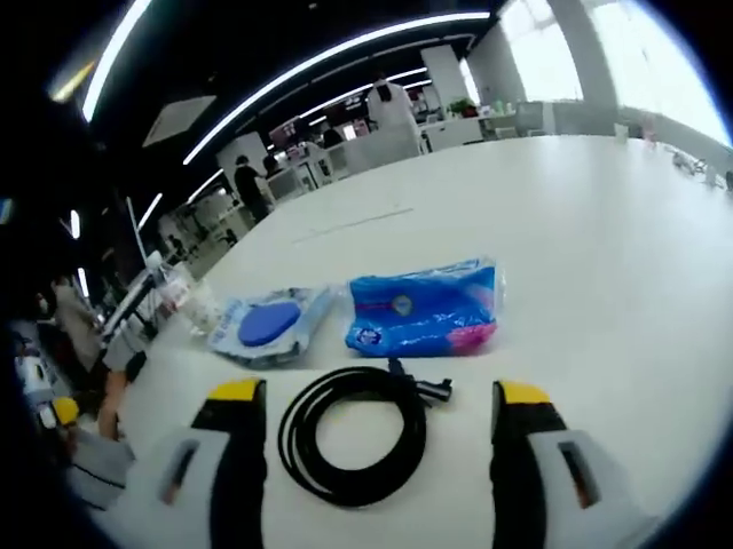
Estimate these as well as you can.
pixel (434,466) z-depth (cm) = 11.5
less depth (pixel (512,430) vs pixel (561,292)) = pixel (512,430)
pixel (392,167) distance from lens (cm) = 90.0
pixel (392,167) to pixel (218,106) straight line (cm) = 404.9
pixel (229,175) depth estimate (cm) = 454.4
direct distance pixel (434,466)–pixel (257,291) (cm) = 41.2
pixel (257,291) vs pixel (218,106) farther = pixel (218,106)
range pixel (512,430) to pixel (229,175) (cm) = 622.0
